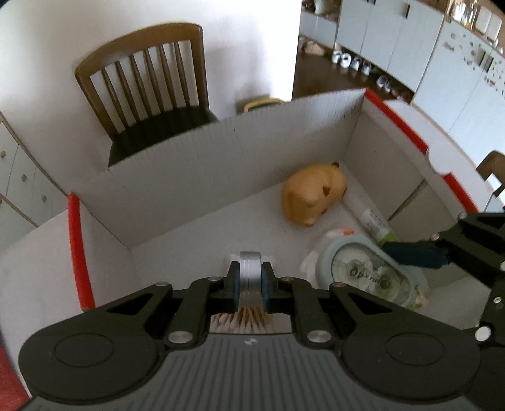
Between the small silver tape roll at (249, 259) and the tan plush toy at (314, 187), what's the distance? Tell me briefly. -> Around 10.2 cm.
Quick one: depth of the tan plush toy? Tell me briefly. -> 20.1 cm or so.
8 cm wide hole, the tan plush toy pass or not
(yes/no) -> Yes.
